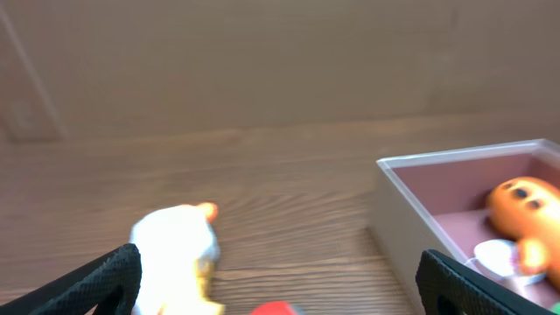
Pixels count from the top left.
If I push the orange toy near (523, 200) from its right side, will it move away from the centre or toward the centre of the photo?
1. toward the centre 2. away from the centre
1
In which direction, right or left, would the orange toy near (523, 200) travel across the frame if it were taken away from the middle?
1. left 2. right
2
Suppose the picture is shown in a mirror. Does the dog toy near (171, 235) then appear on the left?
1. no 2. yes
1
